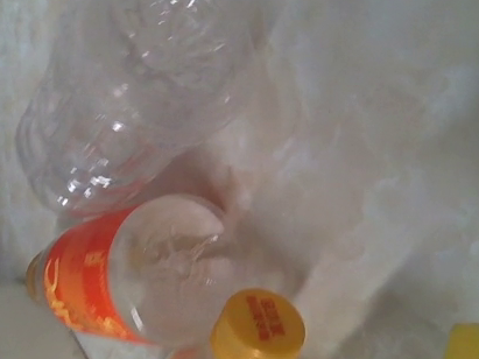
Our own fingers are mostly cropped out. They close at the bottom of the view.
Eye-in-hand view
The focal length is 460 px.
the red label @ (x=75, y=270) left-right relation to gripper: left
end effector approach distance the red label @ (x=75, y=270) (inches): 3
